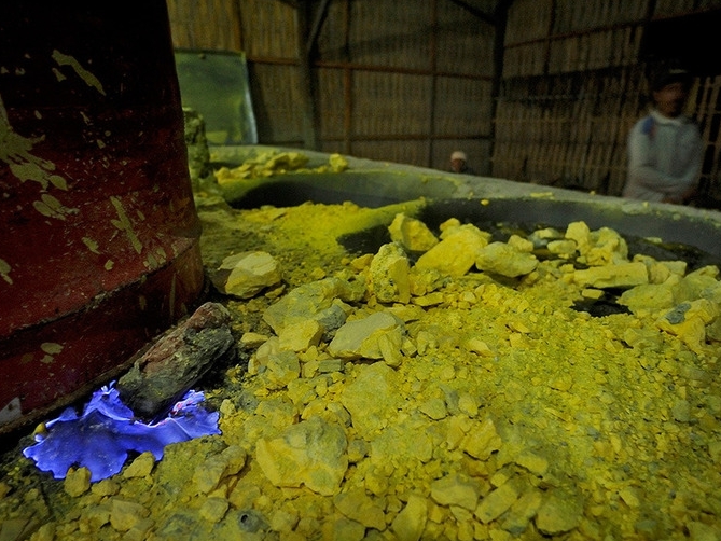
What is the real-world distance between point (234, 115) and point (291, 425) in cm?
641

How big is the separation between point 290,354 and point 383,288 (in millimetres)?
529

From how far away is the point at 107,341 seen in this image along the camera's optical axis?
1344 mm

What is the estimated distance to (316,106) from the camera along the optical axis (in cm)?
769

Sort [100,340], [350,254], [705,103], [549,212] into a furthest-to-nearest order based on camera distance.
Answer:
[705,103] > [549,212] > [350,254] > [100,340]

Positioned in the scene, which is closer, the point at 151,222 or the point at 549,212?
the point at 151,222

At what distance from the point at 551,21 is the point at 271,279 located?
28.6 ft

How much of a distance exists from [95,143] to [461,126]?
9.41 meters

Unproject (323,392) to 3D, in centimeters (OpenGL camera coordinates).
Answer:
(-11, -37, -126)

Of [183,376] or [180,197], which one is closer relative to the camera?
[183,376]

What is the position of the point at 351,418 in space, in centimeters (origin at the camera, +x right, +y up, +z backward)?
(-2, -42, -117)

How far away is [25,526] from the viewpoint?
95cm

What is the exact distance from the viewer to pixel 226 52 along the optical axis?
657 cm

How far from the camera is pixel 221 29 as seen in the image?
6.60 meters

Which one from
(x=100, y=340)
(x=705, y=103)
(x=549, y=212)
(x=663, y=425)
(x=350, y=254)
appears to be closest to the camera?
(x=663, y=425)

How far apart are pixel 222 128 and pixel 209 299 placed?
5.38 m

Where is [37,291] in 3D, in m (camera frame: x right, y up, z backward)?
(-0.88, -0.06, -1.17)

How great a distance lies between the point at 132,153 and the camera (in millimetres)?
1307

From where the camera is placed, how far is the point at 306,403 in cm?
123

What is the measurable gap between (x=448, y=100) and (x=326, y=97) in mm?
3065

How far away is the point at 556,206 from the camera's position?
10.4 ft

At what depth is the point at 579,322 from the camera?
1576 mm

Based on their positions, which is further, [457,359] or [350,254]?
[350,254]
